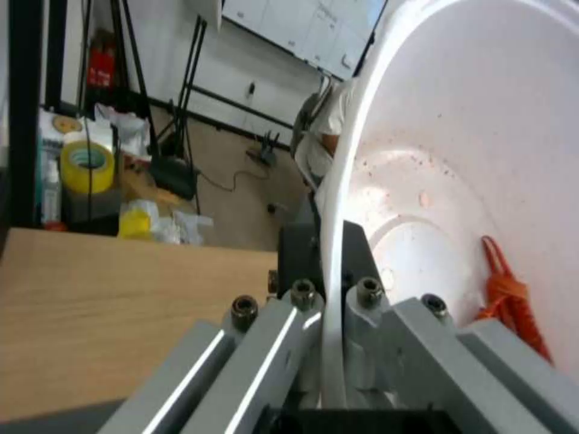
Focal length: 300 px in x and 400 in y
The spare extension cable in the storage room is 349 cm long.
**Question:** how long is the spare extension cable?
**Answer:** 349 cm

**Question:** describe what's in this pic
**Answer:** A gripper is at the rim of a white container with a bit of orange cord inside, next to a wooden tabletop, with a cluttered room behind.

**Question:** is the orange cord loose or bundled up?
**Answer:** bundled up

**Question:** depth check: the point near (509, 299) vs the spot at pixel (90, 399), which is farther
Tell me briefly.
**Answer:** It's the spot at pixel (90, 399).

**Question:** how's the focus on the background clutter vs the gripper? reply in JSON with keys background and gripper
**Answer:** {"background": "soft", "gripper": "fairly sharp"}

